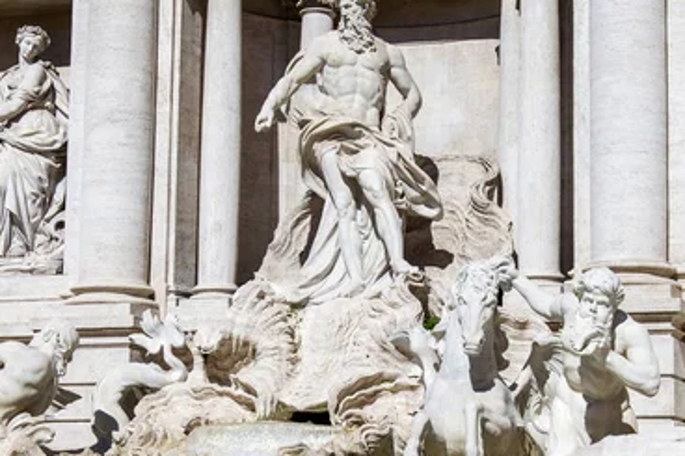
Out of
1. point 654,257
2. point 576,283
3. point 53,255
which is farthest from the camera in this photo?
point 53,255

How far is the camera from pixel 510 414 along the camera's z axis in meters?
12.9

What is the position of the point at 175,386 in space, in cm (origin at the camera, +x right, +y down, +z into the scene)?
(-159, 151, 1614)

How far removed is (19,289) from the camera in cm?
1873

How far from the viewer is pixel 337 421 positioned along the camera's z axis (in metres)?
15.3

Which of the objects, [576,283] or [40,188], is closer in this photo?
[576,283]

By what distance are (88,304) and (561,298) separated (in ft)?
20.9

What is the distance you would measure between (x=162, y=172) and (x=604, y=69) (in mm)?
4938

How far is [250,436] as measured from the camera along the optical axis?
1497 cm

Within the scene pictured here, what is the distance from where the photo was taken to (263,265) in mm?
18249

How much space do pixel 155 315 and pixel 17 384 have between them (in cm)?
269

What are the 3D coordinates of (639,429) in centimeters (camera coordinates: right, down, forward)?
(255, 173, 1439)

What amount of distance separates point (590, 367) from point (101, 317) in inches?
259

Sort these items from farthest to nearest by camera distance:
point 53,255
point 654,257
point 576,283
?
point 53,255 → point 654,257 → point 576,283

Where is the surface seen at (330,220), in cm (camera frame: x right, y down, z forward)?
(-13, -8, 1765)

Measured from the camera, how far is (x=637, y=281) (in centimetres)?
1553

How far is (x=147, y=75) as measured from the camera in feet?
59.6

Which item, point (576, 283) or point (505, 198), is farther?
point (505, 198)

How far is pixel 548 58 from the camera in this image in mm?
16990

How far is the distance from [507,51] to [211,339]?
15.3 ft

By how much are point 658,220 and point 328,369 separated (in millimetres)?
3465

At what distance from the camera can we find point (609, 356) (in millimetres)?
12325

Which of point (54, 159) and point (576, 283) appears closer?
point (576, 283)
